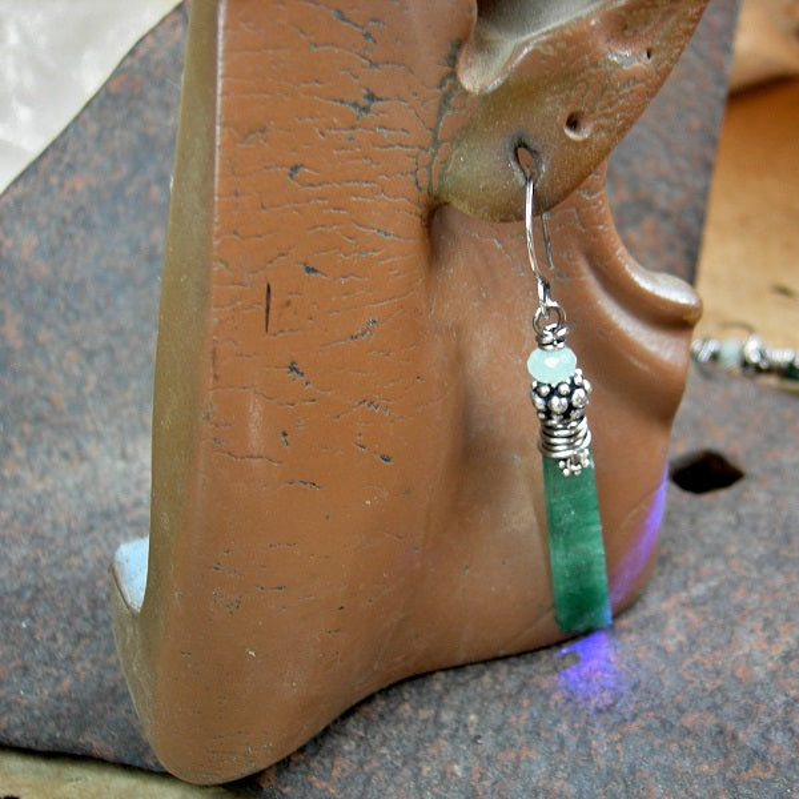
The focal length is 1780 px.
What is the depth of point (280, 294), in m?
0.19
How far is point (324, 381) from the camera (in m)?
0.20
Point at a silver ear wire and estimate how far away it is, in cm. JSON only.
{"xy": [547, 305], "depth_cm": 20.4}
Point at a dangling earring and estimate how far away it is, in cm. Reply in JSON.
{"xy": [566, 454], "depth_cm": 20.9}
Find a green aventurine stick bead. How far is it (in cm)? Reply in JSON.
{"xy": [575, 549], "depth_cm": 22.2}
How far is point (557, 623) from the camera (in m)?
0.23
